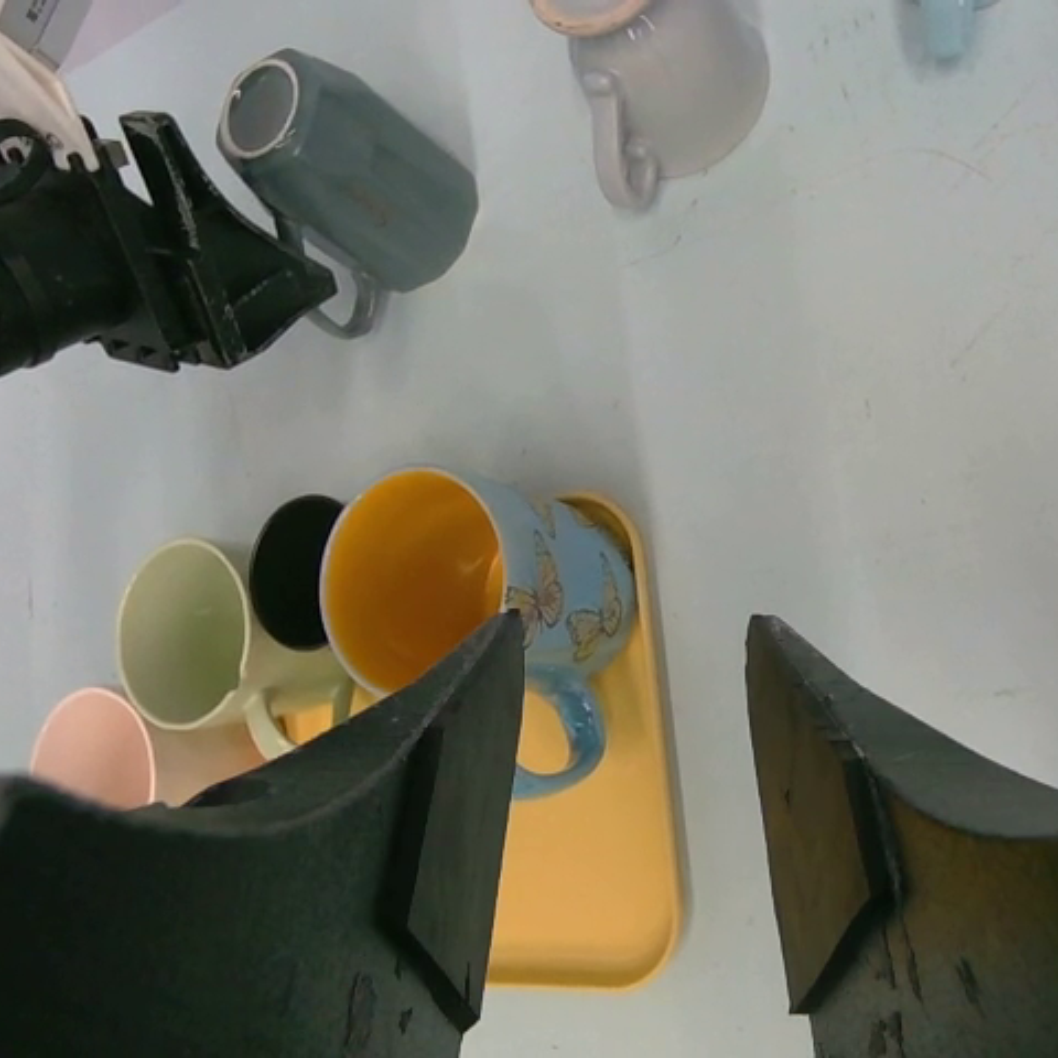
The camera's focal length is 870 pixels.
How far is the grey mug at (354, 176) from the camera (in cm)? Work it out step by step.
Real span ≈ 12.5 cm
Edge pixels: (285, 50), (415, 288)
Apparent span = √((415 − 285)² + (288 − 50)²) = 271 px
Depth = focal length × real span / apparent span = 870 × 12.5 / 271 = 40.1 cm
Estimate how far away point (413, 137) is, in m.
0.424
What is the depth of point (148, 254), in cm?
33.2
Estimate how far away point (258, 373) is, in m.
0.513
